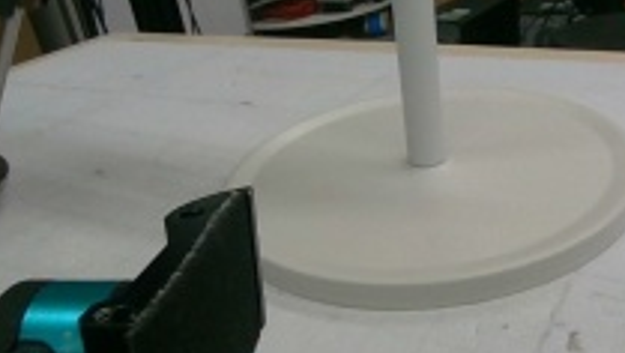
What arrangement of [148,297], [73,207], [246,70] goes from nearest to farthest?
[148,297] < [73,207] < [246,70]

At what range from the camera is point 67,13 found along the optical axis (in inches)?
84.34

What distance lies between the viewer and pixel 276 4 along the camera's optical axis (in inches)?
113.41

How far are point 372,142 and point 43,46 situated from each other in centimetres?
199.5

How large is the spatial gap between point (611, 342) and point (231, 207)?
16.3cm

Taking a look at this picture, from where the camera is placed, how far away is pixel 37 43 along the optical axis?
6.829 ft

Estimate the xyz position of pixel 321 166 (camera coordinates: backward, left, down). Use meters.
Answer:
(-0.343, -0.006, -0.005)

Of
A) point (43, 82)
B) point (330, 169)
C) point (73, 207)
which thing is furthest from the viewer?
point (43, 82)

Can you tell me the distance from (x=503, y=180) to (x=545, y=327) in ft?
0.30

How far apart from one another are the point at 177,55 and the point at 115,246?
1.148ft

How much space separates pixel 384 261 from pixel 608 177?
4.44 inches

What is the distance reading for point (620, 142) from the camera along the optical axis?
306 millimetres

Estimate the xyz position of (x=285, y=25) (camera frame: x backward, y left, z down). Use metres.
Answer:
(-2.811, 0.100, -0.632)

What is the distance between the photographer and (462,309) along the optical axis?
23.6 cm

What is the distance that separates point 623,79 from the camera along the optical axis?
0.41 m

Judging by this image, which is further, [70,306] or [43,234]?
[43,234]

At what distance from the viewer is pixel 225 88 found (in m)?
0.53

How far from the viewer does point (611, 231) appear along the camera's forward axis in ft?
0.82

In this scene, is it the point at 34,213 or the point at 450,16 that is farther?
the point at 450,16

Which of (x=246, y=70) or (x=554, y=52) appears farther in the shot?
(x=246, y=70)

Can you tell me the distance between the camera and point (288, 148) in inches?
14.64

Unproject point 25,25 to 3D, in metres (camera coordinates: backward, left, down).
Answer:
(-2.037, 0.809, -0.432)

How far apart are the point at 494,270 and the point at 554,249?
26mm
